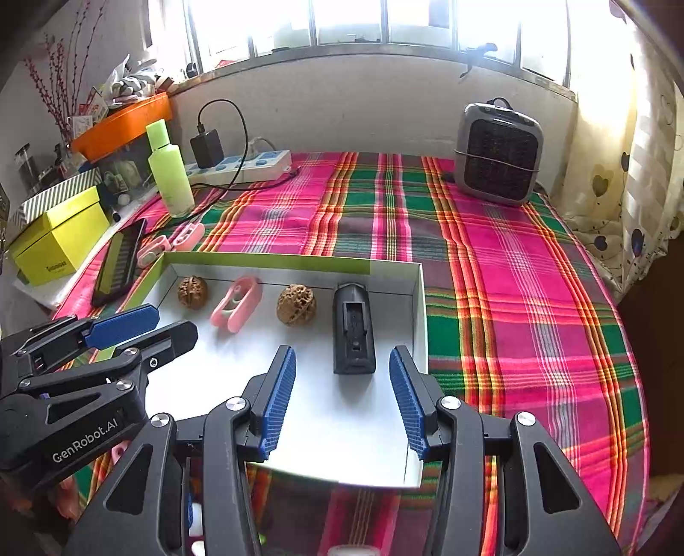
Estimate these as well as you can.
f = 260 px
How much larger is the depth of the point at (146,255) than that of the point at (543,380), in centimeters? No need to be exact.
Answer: 11 centimeters
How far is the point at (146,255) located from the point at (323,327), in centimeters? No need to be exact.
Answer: 24 centimeters
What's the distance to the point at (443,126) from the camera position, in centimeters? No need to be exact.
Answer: 43 centimeters
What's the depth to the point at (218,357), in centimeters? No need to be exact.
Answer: 18 centimeters
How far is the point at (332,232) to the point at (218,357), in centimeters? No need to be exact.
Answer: 17 centimeters
